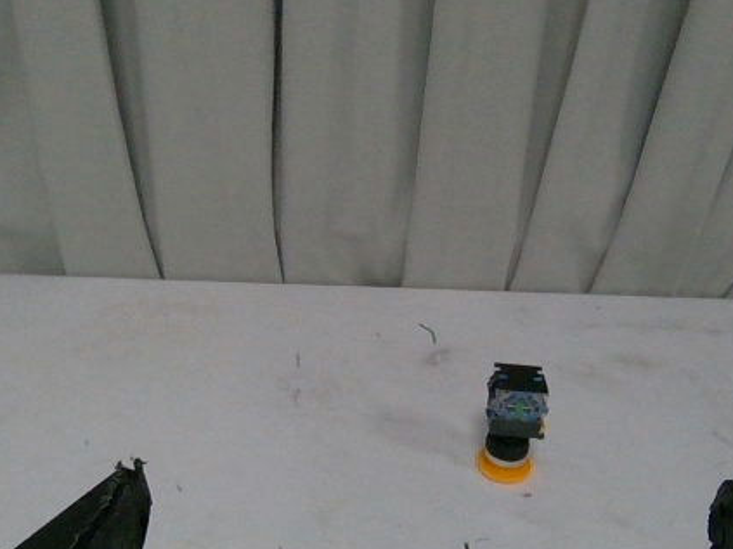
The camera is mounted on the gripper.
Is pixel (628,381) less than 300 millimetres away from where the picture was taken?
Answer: no
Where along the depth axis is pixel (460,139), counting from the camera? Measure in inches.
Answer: It's about 24.0 inches away.
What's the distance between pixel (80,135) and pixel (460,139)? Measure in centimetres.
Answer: The distance is about 33.0 centimetres.
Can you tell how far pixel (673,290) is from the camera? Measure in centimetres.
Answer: 71.3 centimetres from the camera.
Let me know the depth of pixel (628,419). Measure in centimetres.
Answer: It's roughly 53.8 centimetres from the lens.
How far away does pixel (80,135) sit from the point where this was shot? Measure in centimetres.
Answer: 60.8 centimetres, roughly.
